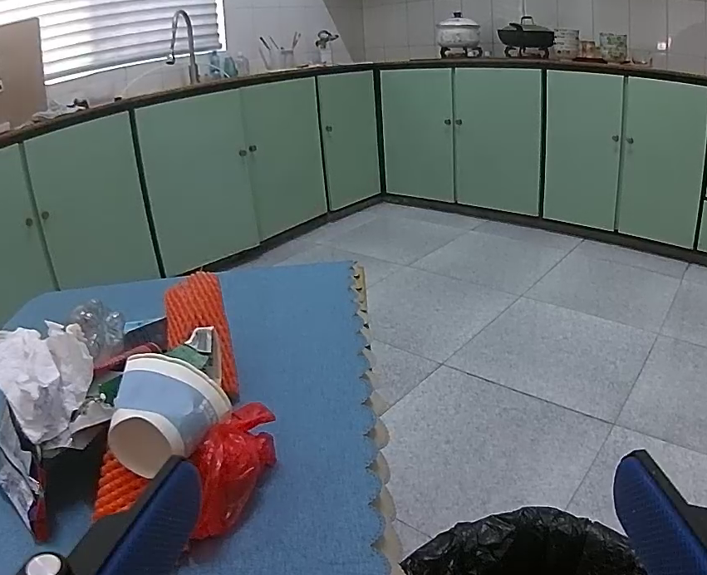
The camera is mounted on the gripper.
From where this photo was taken, how far away is point column 380, row 136?

The picture puts point column 380, row 136 at a depth of 269.3 centimeters.

What's the range from the camera to point column 473, row 475?

From where the picture was taken, point column 473, row 475 is about 97.2 centimeters away.

is point column 257, row 65 nearer to camera compared to point column 26, row 331

no

Identify whichever of point column 100, row 27 and point column 122, row 444 lies farther from the camera.

Of point column 100, row 27 and point column 122, row 444, the one sitting further away is point column 100, row 27.

Where along the depth axis is point column 236, row 389, counting from the camera?

From the viewpoint of this photo, point column 236, row 389 is 45.5 centimeters away.

I'd like to know the distance between point column 100, row 27 and point column 380, row 136.

The estimated distance from point column 380, row 136 to point column 100, row 27 is 157.8 centimeters.

